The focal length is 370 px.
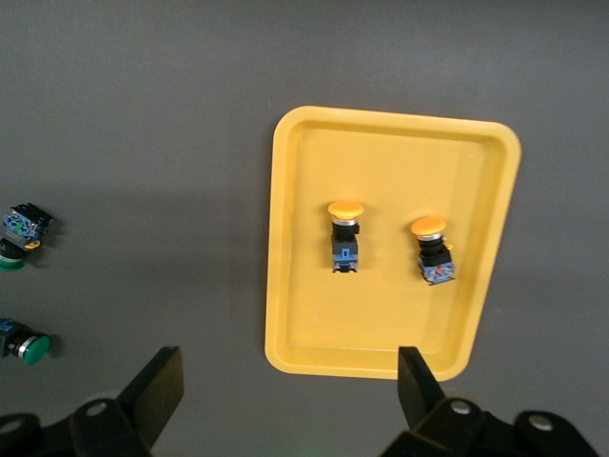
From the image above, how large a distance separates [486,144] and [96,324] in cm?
54.5

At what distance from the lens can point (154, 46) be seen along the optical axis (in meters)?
0.390

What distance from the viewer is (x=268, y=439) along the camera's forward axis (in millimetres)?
563

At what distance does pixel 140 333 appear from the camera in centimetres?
50.3

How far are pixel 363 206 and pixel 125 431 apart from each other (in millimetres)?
379

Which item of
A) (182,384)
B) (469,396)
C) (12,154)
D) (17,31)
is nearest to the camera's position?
(182,384)

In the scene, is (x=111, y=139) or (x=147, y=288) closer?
(x=111, y=139)

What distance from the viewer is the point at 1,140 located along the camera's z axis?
42.1 centimetres

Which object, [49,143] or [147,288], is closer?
[49,143]

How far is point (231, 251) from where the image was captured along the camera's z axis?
0.464 m

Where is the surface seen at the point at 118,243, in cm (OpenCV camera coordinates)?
(-23.7, 1.7, 46.1)

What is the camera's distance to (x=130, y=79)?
400 millimetres

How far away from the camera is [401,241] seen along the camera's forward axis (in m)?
0.457

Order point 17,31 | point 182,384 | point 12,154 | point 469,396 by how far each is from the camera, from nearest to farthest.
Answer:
point 182,384 < point 17,31 < point 12,154 < point 469,396

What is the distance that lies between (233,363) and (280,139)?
0.320m

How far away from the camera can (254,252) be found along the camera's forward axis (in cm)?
46.4

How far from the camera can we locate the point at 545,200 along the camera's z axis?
44.2 centimetres

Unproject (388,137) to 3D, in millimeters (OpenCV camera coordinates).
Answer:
(93, -105, 418)

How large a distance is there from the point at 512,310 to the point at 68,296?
592mm

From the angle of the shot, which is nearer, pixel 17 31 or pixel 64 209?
pixel 17 31

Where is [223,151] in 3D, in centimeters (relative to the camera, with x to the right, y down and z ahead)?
(-9.7, -9.0, 42.5)

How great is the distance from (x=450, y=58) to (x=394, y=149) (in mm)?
110

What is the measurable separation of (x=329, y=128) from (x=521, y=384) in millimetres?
458
